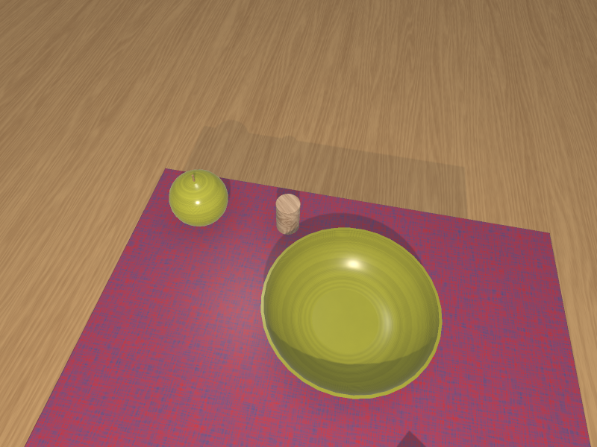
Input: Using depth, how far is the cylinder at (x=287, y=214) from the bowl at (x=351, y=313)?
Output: Just about 5.5 inches.
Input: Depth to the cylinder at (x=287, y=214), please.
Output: Looks like 19.3 inches.
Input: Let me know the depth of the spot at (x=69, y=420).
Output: I'd say 15.7 inches.
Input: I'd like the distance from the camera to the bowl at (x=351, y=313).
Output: Estimated at 18.4 inches.
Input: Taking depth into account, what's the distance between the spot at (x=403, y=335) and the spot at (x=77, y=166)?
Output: Best guess: 59.3 inches.
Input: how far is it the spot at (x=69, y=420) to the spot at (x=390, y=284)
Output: About 14.4 inches.
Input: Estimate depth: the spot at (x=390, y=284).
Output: That's 18.8 inches.
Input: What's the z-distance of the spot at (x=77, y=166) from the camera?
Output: I'd estimate 61.0 inches.
